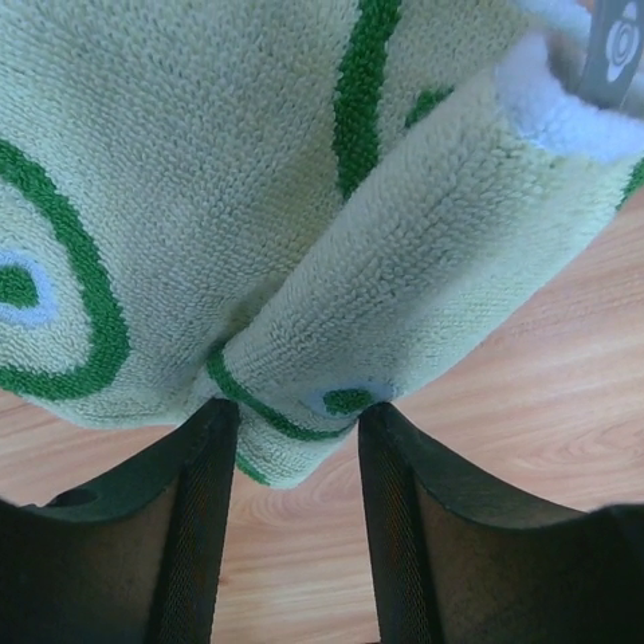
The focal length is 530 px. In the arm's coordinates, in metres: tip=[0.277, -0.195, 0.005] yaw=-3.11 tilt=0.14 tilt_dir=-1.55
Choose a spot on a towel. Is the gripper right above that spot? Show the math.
Towel: at (145, 211)
Where the gripper would land: (297, 397)
Offset right in the picture ~ -0.028 m
Offset up in the picture ~ 0.066 m
Picture right, in the arm's axes = (cos(yaw), sin(yaw)) = (cos(-3.11), sin(-3.11)) = (-1.000, -0.032)
Picture up, in the arm's axes = (-sin(yaw), cos(yaw)) = (0.032, -1.000)
Move = offset right * picture right + offset up * picture up = -0.028 * (-1.000, -0.032) + 0.066 * (0.032, -1.000) = (0.030, -0.065) m
Target = tip + move = (0.277, -0.195) + (0.030, -0.065) = (0.307, -0.260) m
Distance to move = sqrt(0.030**2 + (-0.065)**2) = 0.072 m
Lined up (within 0.02 m)? 0.072 >= 0.02, so no
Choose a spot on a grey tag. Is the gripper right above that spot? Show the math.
Grey tag: at (616, 52)
Where the gripper would land: (297, 397)
Offset right in the picture ~ 0.044 m
Offset up in the picture ~ 0.095 m
Picture right, in the arm's axes = (cos(yaw), sin(yaw)) = (cos(-3.11), sin(-3.11)) = (-1.000, -0.032)
Picture up, in the arm's axes = (-sin(yaw), cos(yaw)) = (0.032, -1.000)
Move = offset right * picture right + offset up * picture up = 0.044 * (-1.000, -0.032) + 0.095 * (0.032, -1.000) = (-0.041, -0.096) m
Target = tip + move = (0.277, -0.195) + (-0.041, -0.096) = (0.236, -0.291) m
Distance to move = sqrt((-0.041)**2 + (-0.096)**2) = 0.104 m
Lined up (within 0.02 m)? 0.104 >= 0.02, so no
